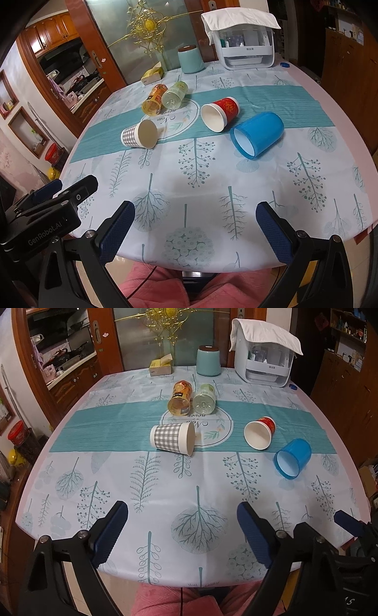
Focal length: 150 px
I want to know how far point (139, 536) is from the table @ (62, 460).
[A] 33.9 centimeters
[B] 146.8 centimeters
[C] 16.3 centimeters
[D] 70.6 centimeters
[A]

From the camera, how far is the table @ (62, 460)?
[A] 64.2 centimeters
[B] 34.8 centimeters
[B]

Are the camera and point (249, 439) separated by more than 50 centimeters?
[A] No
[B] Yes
[A]

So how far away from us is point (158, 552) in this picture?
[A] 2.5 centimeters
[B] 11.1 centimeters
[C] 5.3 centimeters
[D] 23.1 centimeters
[D]

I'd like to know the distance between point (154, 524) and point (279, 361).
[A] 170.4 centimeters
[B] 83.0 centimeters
[B]

